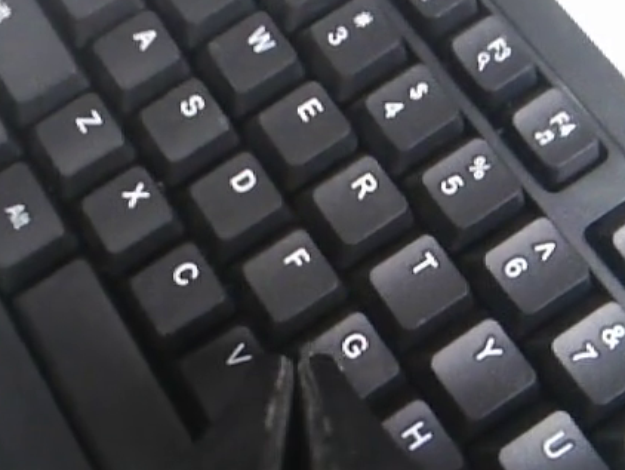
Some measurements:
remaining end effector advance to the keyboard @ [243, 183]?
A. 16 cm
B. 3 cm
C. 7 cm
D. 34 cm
B
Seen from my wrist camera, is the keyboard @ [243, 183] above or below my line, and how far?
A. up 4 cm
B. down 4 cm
A
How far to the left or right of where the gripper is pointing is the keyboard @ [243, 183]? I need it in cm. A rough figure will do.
Left 1 cm
